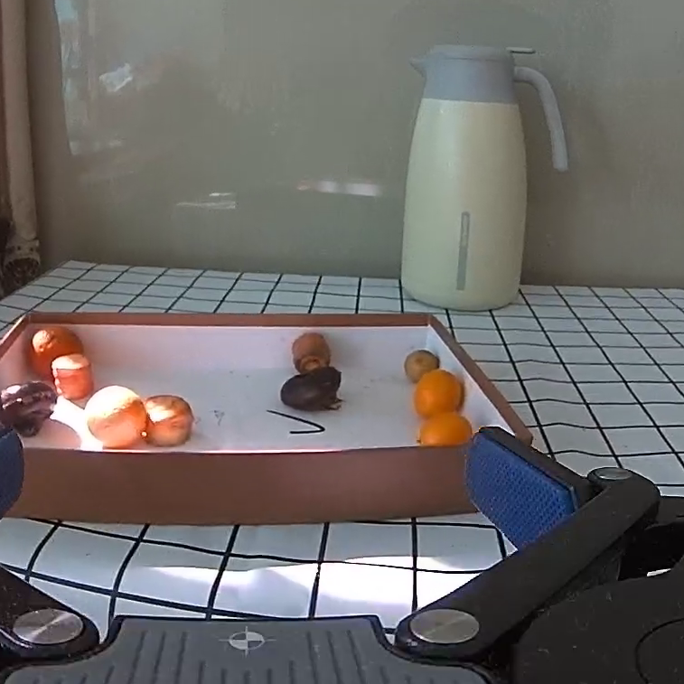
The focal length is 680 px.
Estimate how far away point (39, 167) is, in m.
0.895
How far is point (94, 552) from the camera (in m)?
0.319
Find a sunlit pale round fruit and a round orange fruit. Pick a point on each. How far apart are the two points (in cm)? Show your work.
Sunlit pale round fruit: pixel (114, 413), depth ≈ 40.8 cm
Round orange fruit: pixel (430, 426), depth ≈ 40.3 cm
Offset across the image ≈ 19.6 cm
Depth offset = 40.8 - 40.3 = 0.5 cm
Total distance = √(offset across the image² + depth offset²) = √(19.6² + 0.5²) = 19.6 cm
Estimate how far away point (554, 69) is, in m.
0.730
